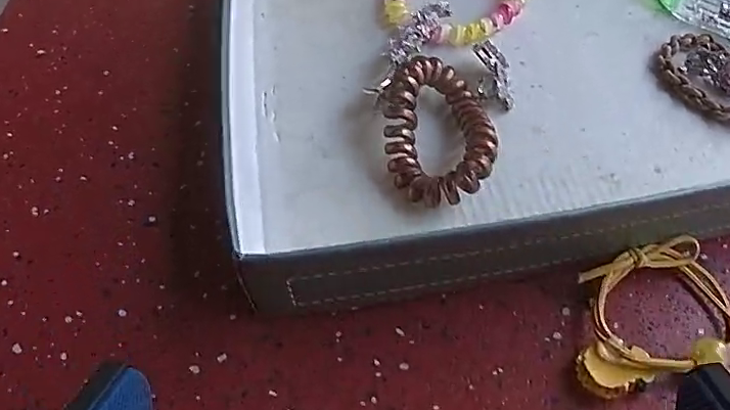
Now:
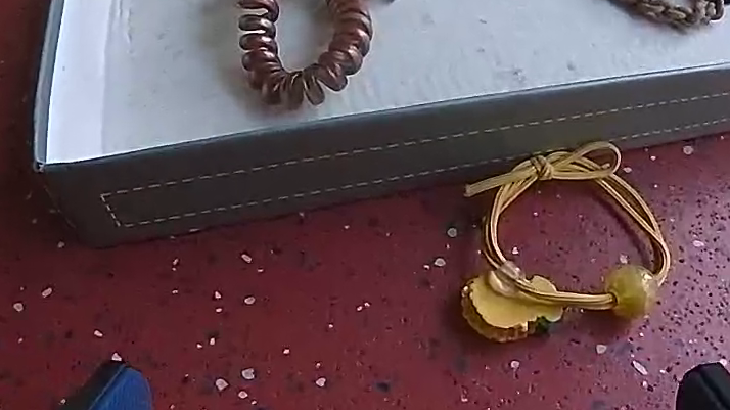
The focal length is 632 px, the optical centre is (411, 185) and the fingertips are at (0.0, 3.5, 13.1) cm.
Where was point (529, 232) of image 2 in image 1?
[626, 310]
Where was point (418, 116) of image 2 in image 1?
[548, 224]
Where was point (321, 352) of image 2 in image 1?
[463, 408]
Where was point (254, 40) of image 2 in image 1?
[397, 147]
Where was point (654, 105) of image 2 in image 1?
[727, 205]
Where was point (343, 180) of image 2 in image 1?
[479, 270]
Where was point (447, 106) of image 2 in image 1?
[570, 216]
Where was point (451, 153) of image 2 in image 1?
[565, 248]
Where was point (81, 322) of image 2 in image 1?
[255, 383]
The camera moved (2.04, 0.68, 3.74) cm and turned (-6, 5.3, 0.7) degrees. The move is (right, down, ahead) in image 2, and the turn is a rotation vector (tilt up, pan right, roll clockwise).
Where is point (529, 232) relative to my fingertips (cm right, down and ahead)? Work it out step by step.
In image 1: (626, 310)
Lens distortion: too large to triangulate
Estimated depth: about 16.3 cm
Right of the camera = (x - centre x) * depth / focal length = (529 - 411) * 16.3 / 632 = 3.0 cm
Down from the camera = (y - centre y) * depth / focal length = (232 - 185) * 16.3 / 632 = 1.2 cm
From the fingertips = (right, down, depth) - fingertips = (3.0, 1.2, 16.3) - (0.0, 3.5, 13.1) = (3.0, -2.3, 3.2) cm
Is that point where the fingertips would close? no
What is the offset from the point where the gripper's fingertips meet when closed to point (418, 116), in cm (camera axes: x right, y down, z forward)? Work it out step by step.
In image 1: (548, 224)
Lens distortion: small
Without the rotation = (548, 224) rotated by (6, -5.3, -0.7) degrees = (488, 156)
Shift in x = 488 - 418 = 70 px
Pixels from centre = 488 - 411 = 77 px
Depth = (focal length * move right - pixels from centre * move ahead) / shift = (632 * 2.04 - 77 * 3.74) / 70 = (1289.28 - 287.98) / 70 = 1001.3 / 70 = 14.3 cm
Right of the camera = (x - centre x) * depth / focal length = (418 - 411) * 14.3 / 632 = 0.2 cm
Down from the camera = (y - centre y) * depth / focal length = (116 - 185) * 14.3 / 632 = -1.6 cm
From the fingertips = (right, down, depth) - fingertips = (0.2, -1.6, 14.3) - (0.0, 3.5, 13.1) = (0.2, -5.1, 1.2) cm
Is that point where the fingertips would close? no
